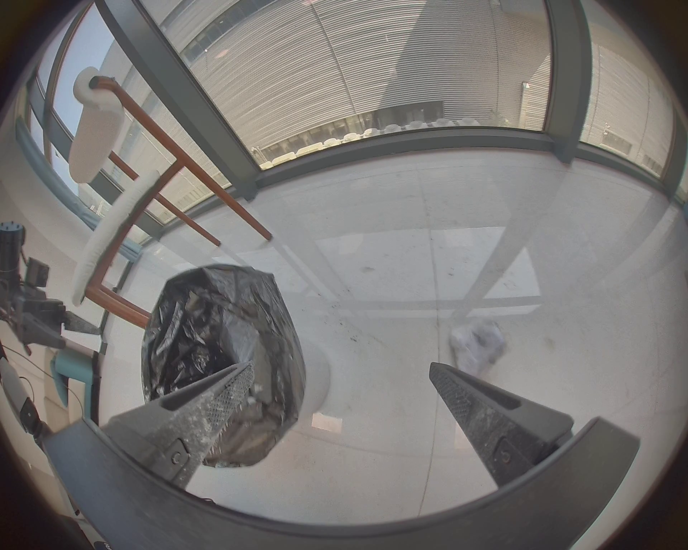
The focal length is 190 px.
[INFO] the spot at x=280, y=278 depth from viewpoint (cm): 52.4
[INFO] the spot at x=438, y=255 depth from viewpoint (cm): 38.4
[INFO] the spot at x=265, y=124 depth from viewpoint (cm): 58.8
